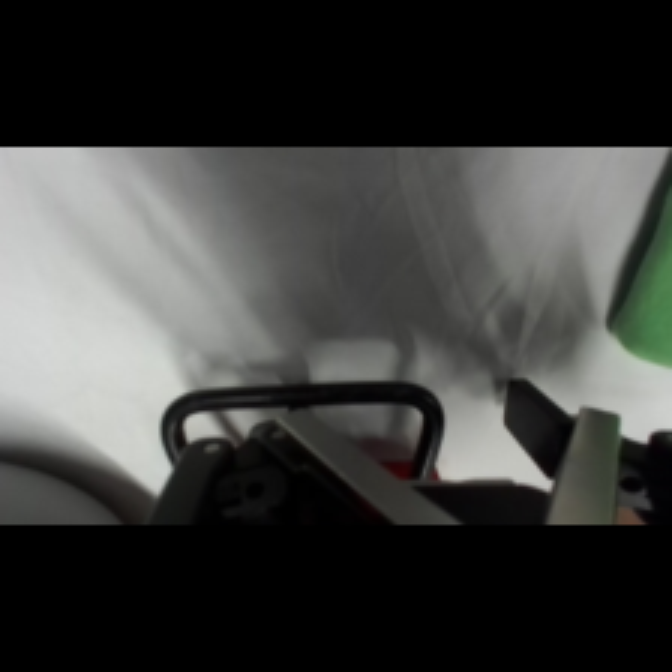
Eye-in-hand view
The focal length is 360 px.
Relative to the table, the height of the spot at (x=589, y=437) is 56 mm.
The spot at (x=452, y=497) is 73 mm above the table.
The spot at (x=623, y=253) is 0 mm above the table.
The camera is 129 mm above the table.
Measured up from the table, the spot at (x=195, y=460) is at 61 mm.
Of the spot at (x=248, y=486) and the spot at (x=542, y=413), the spot at (x=248, y=486) is higher.
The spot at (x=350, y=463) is 65 mm above the table.
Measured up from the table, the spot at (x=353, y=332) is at 0 mm.
